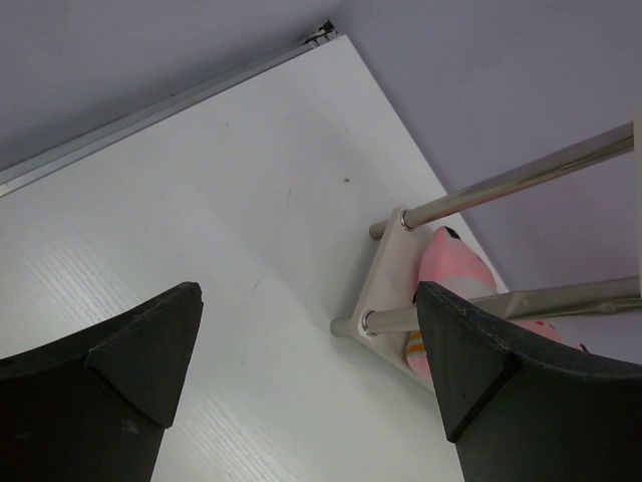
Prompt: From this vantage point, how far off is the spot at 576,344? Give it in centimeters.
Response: 74.4 cm.

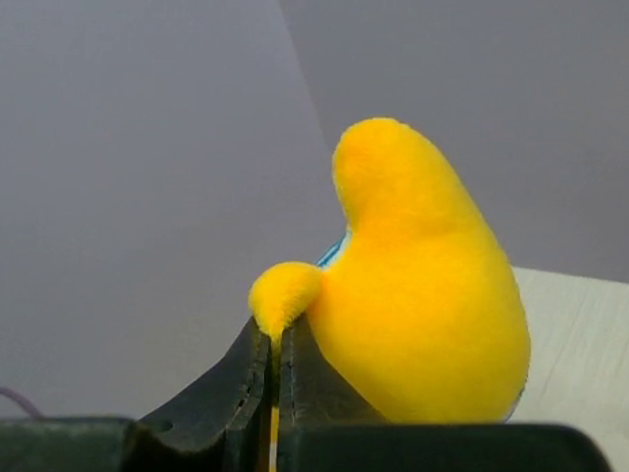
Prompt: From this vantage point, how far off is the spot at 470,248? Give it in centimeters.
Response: 15.7 cm.

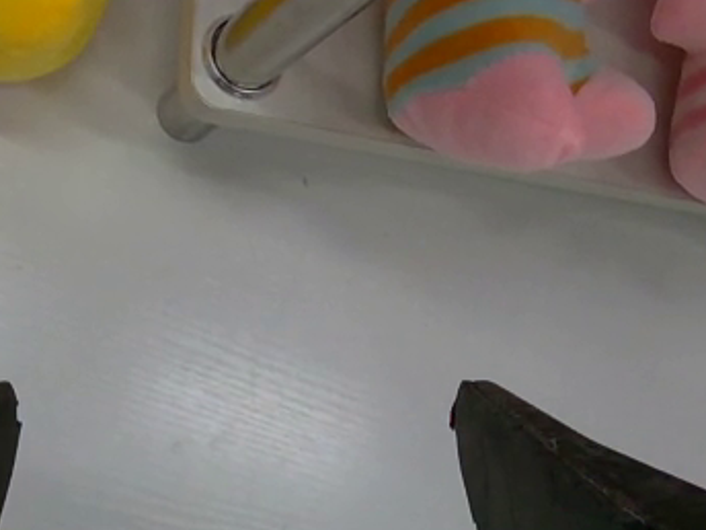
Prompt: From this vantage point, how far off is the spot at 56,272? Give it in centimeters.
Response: 30.6 cm.

